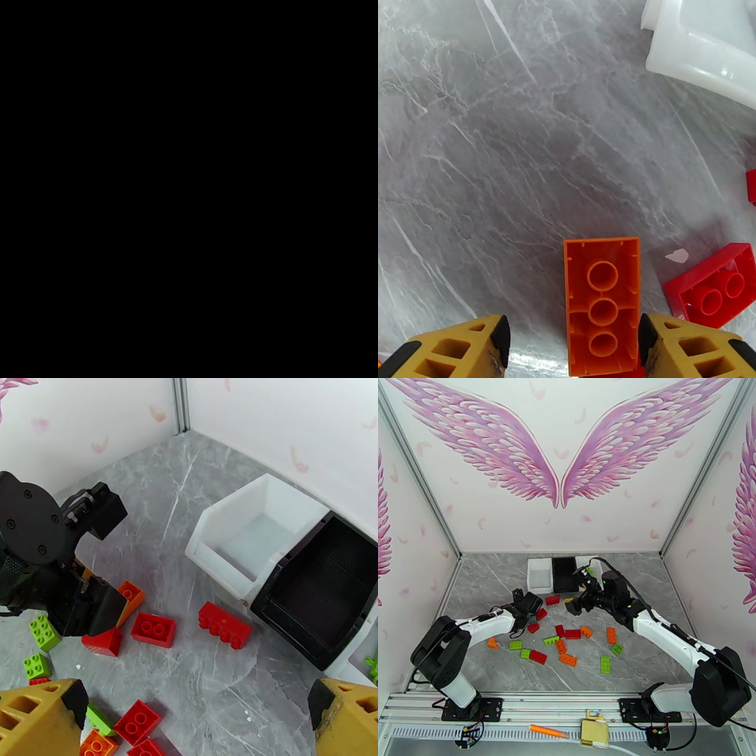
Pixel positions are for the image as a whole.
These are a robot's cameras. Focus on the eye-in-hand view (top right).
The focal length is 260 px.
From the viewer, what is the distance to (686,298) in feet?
0.35

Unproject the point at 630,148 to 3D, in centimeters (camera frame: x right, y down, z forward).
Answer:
(3.3, -2.1, 13.3)

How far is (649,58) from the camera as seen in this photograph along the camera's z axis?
0.11 metres

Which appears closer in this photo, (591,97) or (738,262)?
(738,262)

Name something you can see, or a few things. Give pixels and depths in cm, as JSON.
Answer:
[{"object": "orange brick", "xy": [602, 298], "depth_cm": 9.5}, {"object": "red square brick", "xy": [714, 291], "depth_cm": 10.1}]

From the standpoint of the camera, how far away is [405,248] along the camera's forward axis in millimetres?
124

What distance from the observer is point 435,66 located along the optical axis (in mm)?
140

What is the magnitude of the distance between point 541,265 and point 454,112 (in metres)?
0.10

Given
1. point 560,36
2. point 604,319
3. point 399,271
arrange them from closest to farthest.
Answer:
point 604,319
point 399,271
point 560,36

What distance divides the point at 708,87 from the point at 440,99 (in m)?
0.15

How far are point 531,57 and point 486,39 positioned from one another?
0.123ft

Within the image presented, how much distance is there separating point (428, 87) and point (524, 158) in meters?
0.09

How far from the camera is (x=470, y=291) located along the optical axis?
121 mm

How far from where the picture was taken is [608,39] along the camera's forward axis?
144 mm

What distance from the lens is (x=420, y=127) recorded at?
134mm

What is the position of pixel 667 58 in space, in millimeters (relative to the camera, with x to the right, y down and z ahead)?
(47, -62, 105)

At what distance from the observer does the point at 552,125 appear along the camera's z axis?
0.13 meters

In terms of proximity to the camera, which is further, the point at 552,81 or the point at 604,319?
the point at 552,81
